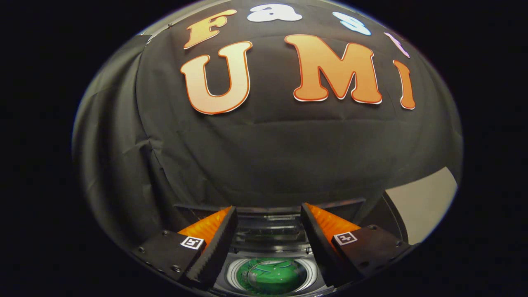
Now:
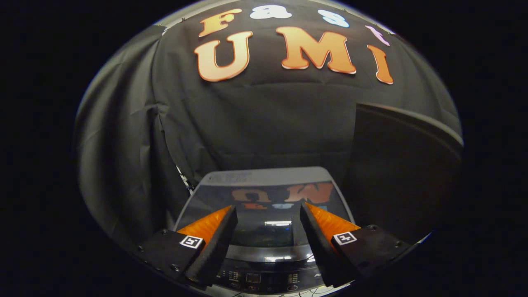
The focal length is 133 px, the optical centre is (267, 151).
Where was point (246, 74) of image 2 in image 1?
[247, 108]
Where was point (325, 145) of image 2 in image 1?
[335, 185]
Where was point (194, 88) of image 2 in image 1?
[187, 119]
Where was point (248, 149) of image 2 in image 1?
[254, 188]
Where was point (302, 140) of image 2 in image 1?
[312, 182]
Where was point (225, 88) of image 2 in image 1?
[223, 124]
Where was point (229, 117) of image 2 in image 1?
[232, 157]
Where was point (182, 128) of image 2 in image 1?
[183, 162]
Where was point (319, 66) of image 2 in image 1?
[341, 96]
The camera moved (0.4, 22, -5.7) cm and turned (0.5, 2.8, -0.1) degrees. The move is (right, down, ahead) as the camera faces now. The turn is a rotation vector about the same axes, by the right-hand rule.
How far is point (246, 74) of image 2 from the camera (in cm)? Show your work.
Match in image 1: (247, 108)
Lens distortion: too large to triangulate
Estimated depth: about 49.2 cm
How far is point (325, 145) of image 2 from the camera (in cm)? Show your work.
Match in image 1: (335, 185)
Lens distortion: too large to triangulate
Estimated depth: about 61.6 cm
